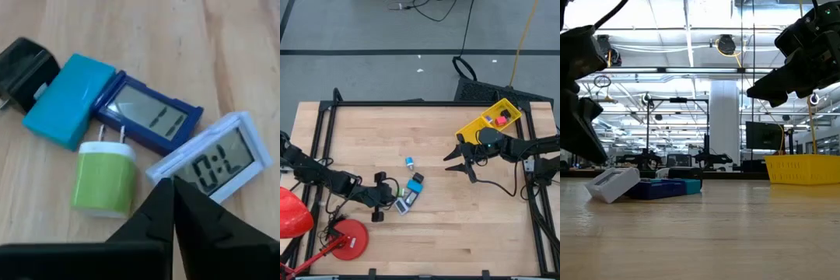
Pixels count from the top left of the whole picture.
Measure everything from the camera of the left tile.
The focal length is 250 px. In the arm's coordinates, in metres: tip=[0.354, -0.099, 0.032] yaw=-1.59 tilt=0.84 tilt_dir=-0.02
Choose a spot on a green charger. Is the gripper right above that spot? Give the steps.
Green charger: pixel (103, 179)
Spot straight below the gripper: (165, 209)
Error right in the image ~ -0.032 m
Error up in the image ~ 0.008 m
Image right, in the arm's axes = (cos(yaw), sin(yaw)) = (cos(-1.59), sin(-1.59)) = (-0.019, -1.000)
Image up, in the arm's axes = (-sin(yaw), cos(yaw)) = (1.000, -0.019)
Move = error right * image right + error up * image up = -0.032 * (-0.019, -1.000) + 0.008 * (1.000, -0.019) = (0.009, 0.032) m
Target = tip + move = (0.354, -0.099) + (0.009, 0.032) = (0.363, -0.067) m
Length of the move = sqrt(0.009**2 + 0.032**2) = 0.033 m
Lined up (within 0.02 m)? 0.033 >= 0.02, so no
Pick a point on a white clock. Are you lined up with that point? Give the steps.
White clock: pixel (215, 162)
Spot straight below the gripper: (165, 209)
Error right in the image ~ 0.027 m
Error up in the image ~ 0.020 m
Image right, in the arm's axes = (cos(yaw), sin(yaw)) = (cos(-1.59), sin(-1.59)) = (-0.019, -1.000)
Image up, in the arm's axes = (-sin(yaw), cos(yaw)) = (1.000, -0.019)
Move = error right * image right + error up * image up = 0.027 * (-0.019, -1.000) + 0.020 * (1.000, -0.019) = (0.019, -0.027) m
Target = tip + move = (0.354, -0.099) + (0.019, -0.027) = (0.373, -0.126) m
Length of the move = sqrt(0.019**2 + (-0.027)**2) = 0.033 m
Lined up (within 0.02 m)? 0.033 >= 0.02, so no
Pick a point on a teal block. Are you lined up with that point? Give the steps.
Teal block: pixel (68, 101)
Spot straight below the gripper: (165, 209)
Error right in the image ~ -0.061 m
Error up in the image ~ 0.066 m
Image right, in the arm's axes = (cos(yaw), sin(yaw)) = (cos(-1.59), sin(-1.59)) = (-0.019, -1.000)
Image up, in the arm's axes = (-sin(yaw), cos(yaw)) = (1.000, -0.019)
Move = error right * image right + error up * image up = -0.061 * (-0.019, -1.000) + 0.066 * (1.000, -0.019) = (0.067, 0.060) m
Target = tip + move = (0.354, -0.099) + (0.067, 0.060) = (0.421, -0.039) m
Length of the move = sqrt(0.067**2 + 0.060**2) = 0.090 m
Lined up (within 0.02 m)? 0.090 >= 0.02, so no
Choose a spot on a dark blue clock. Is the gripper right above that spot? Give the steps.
Dark blue clock: pixel (145, 117)
Spot straight below the gripper: (165, 209)
Error right in the image ~ -0.011 m
Error up in the image ~ 0.054 m
Image right, in the arm's axes = (cos(yaw), sin(yaw)) = (cos(-1.59), sin(-1.59)) = (-0.019, -1.000)
Image up, in the arm's axes = (-sin(yaw), cos(yaw)) = (1.000, -0.019)
Move = error right * image right + error up * image up = -0.011 * (-0.019, -1.000) + 0.054 * (1.000, -0.019) = (0.054, 0.010) m
Target = tip + move = (0.354, -0.099) + (0.054, 0.010) = (0.408, -0.089) m
Length of the move = sqrt(0.054**2 + 0.010**2) = 0.055 m
Lined up (within 0.02 m)? 0.055 >= 0.02, so no
